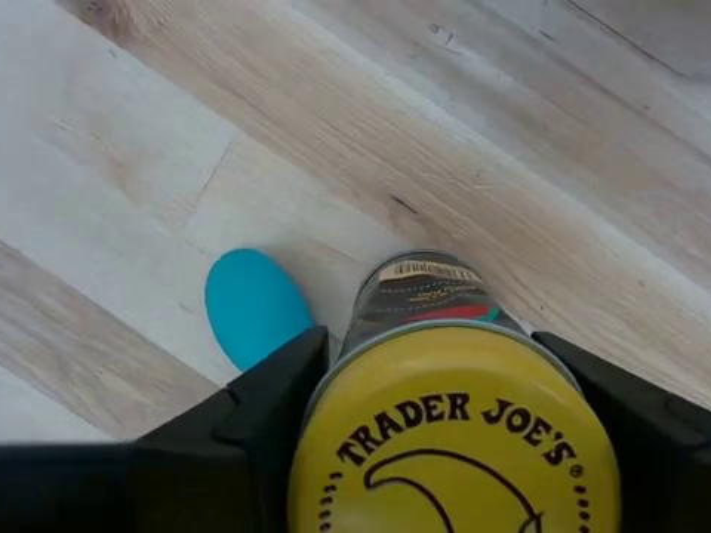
The point at (151, 200) and the point at (436, 470) differ in depth, and the closer of them is the point at (436, 470).
As far as I can tell, the point at (651, 319) is 0.160 metres from the camera.
The camera sees the point at (262, 320) at a depth of 0.170 metres.
The camera is separated from the point at (403, 86) by 0.161 metres.
